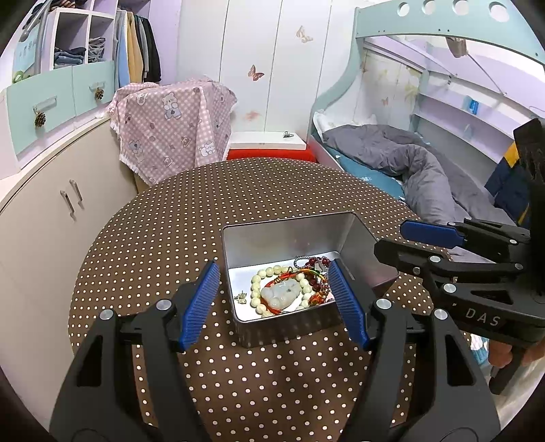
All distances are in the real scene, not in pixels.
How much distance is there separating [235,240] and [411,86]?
7.443 ft

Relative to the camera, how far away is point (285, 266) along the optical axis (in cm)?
23.0

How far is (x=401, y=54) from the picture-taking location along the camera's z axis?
1238mm

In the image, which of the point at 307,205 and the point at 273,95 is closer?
the point at 307,205

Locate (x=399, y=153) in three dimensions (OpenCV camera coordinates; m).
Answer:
(0.718, -0.327, 1.027)

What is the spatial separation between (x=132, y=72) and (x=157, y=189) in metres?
1.012

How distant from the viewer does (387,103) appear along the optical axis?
5.163ft

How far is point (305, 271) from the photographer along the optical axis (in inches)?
8.52

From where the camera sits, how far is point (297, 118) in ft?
5.267

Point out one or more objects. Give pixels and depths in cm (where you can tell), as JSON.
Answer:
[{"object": "open metal tin", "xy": [290, 231], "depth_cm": 20.8}, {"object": "pale carved pendant", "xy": [280, 294], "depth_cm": 19.5}, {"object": "round table", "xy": [143, 238], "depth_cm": 24.0}, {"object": "cream bead bracelet", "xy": [268, 272]}]

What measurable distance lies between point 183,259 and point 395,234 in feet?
1.009

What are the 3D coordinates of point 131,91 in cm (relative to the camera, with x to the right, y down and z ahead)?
(-70.8, -59.4, 74.5)

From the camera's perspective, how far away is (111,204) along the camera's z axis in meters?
0.754

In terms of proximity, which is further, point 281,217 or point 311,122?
point 311,122

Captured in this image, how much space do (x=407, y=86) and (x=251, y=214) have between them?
7.035ft

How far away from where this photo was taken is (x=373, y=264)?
18.8cm

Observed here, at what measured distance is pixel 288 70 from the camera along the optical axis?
1.348 metres

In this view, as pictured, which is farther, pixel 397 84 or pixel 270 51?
pixel 397 84
